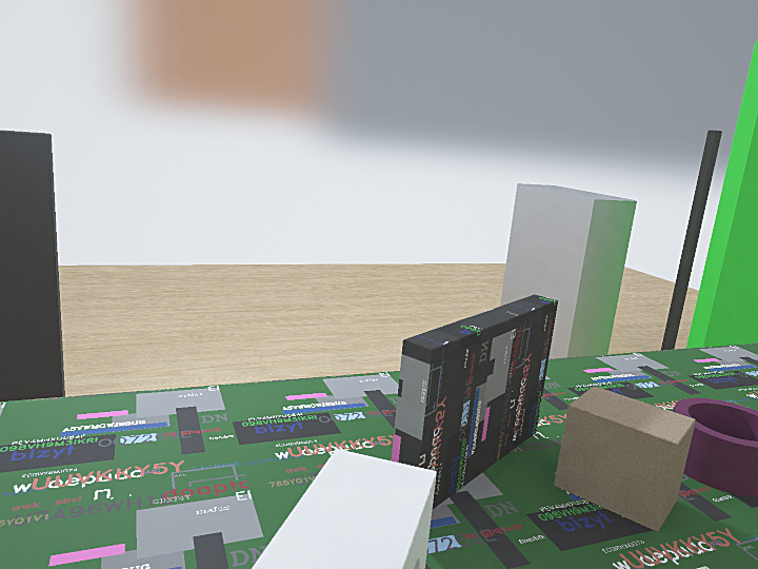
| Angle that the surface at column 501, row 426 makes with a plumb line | 0° |
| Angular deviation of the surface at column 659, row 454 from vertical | 0° |
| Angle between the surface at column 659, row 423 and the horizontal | 0° |
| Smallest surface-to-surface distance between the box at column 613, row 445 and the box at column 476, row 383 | 54 mm |
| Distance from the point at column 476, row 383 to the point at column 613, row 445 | 121 mm |
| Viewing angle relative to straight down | 76° |
